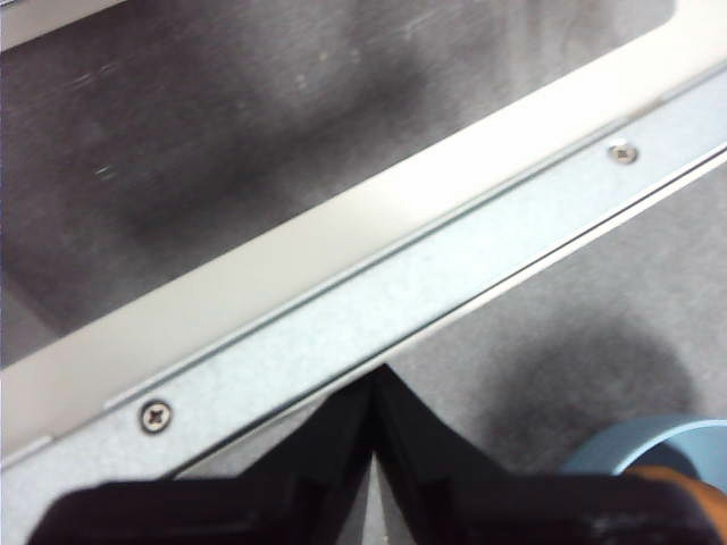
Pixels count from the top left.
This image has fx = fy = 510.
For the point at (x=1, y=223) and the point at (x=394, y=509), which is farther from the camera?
point at (x=1, y=223)
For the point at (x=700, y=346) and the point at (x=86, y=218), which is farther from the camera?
point at (x=700, y=346)
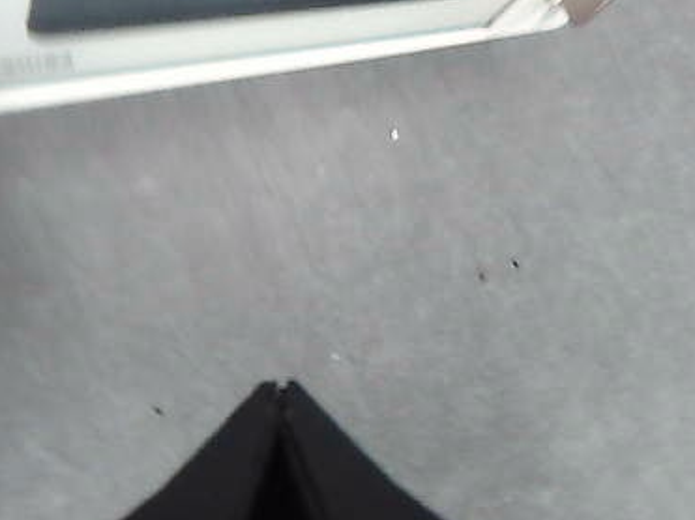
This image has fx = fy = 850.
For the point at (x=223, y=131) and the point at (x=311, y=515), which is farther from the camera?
point at (x=223, y=131)
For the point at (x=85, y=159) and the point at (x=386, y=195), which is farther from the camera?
point at (x=386, y=195)
